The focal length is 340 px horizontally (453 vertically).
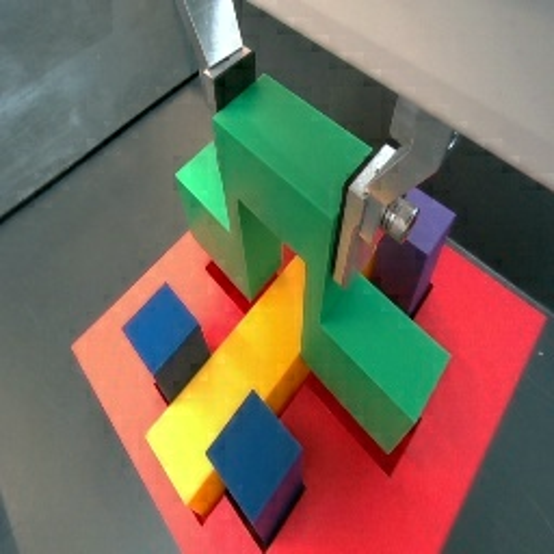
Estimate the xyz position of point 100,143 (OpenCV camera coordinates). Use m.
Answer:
(-0.215, -0.126, 0.424)

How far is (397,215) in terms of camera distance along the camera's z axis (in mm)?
109

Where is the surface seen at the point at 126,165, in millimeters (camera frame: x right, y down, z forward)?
(-173, -100, 403)

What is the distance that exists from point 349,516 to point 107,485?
17.7 cm

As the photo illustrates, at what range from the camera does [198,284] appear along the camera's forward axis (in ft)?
0.831

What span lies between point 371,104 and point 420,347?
236 mm

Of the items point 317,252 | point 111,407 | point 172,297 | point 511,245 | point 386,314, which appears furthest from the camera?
point 511,245

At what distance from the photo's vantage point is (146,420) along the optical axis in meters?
0.210

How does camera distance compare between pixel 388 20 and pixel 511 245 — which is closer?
pixel 388 20

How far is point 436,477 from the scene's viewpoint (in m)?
0.182

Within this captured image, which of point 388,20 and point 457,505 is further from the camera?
point 457,505

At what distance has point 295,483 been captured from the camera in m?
0.167

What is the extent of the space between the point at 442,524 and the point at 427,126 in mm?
159

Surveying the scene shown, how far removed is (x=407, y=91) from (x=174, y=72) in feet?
1.495

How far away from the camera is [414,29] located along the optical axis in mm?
65

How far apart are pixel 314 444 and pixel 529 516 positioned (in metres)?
0.150

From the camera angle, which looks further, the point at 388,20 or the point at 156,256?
the point at 156,256

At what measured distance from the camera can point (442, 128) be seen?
86mm

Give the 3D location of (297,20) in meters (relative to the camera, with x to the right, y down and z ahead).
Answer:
(0.007, -0.047, 0.082)

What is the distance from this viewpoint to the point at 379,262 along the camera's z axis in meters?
0.215

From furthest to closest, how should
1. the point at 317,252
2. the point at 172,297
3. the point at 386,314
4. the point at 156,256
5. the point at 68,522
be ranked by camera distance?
the point at 156,256, the point at 68,522, the point at 172,297, the point at 386,314, the point at 317,252

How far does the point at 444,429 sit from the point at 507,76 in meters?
0.174

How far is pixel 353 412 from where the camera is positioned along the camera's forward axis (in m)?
0.182
